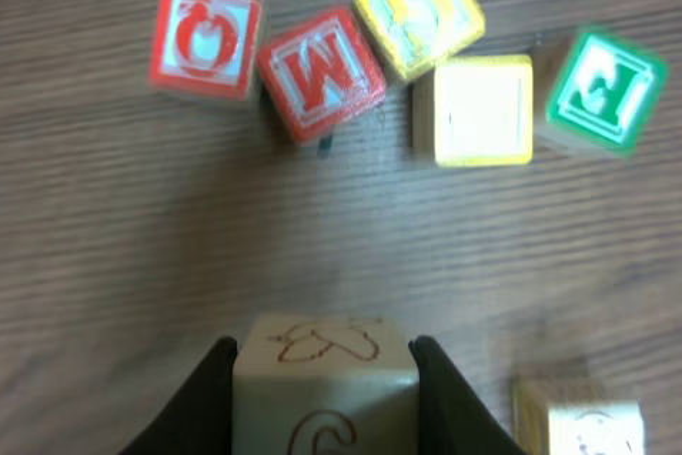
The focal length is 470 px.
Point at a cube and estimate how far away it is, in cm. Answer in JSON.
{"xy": [321, 74], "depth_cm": 13.5}
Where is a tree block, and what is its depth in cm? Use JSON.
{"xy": [474, 93], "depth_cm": 13.7}
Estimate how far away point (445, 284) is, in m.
0.174
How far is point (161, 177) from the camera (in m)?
0.169
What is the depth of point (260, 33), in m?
0.140
